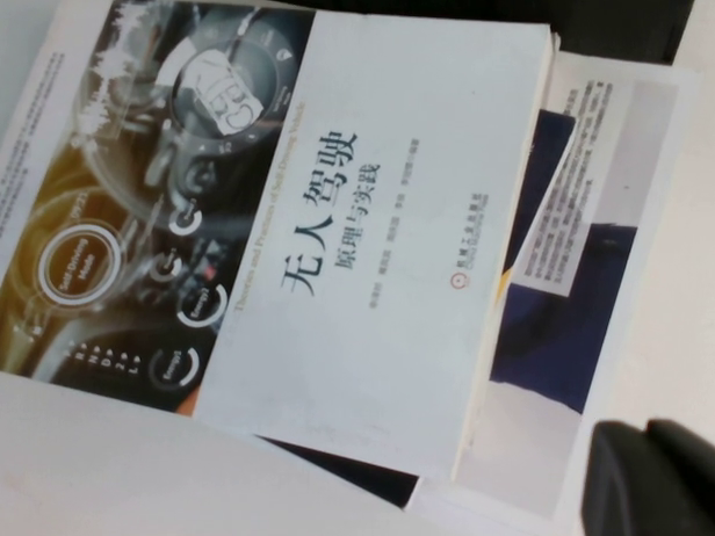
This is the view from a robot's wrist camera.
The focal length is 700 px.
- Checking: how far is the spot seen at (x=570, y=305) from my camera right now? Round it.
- 12 inches
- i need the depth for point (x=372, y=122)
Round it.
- 12 inches
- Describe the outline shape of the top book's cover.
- The top book's cover is rectangular.
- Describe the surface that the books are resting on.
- The books are resting on a plain, pale surface.
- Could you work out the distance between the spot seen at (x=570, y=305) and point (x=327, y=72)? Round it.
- 6 inches
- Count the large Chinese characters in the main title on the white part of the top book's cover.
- There are four large characters in the main title.
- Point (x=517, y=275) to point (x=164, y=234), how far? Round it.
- 6 inches
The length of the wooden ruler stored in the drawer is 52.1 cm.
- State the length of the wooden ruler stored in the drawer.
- The wooden ruler is 52.1 cm long.
